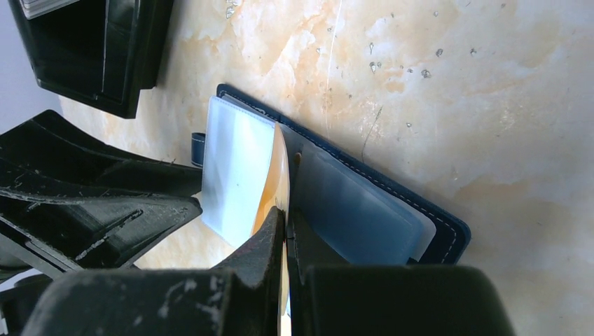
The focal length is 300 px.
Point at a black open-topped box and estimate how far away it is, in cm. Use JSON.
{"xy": [93, 42], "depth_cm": 26.2}
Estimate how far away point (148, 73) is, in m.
0.24
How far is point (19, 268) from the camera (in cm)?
20.2
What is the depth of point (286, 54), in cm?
14.8
